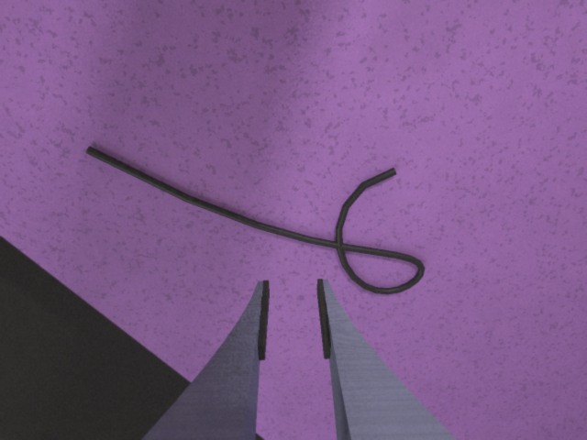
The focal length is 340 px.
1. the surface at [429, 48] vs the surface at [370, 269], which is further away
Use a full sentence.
Checking the surface at [429, 48] against the surface at [370, 269], the farther from the camera turns out to be the surface at [370, 269].
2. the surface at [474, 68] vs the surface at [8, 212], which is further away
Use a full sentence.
Checking the surface at [474, 68] against the surface at [8, 212], the farther from the camera turns out to be the surface at [8, 212].
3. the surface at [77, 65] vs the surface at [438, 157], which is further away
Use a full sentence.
Checking the surface at [77, 65] against the surface at [438, 157], the farther from the camera turns out to be the surface at [438, 157].
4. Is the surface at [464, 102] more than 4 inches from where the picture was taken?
yep
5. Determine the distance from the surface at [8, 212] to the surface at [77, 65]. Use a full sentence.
A straight line from the surface at [8, 212] to the surface at [77, 65] would be 4.7 inches long.
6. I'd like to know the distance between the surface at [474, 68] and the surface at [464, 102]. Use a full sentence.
Measured point to point, the surface at [474, 68] and the surface at [464, 102] are 0.8 inches apart.
